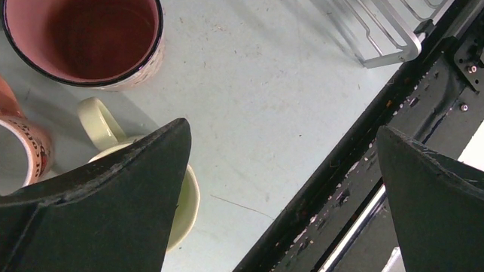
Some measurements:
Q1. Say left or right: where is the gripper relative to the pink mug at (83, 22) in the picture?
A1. right

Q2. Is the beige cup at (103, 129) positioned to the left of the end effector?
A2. Yes

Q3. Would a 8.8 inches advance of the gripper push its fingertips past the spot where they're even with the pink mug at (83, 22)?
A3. Yes

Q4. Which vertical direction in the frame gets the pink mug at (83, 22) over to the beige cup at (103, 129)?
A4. down

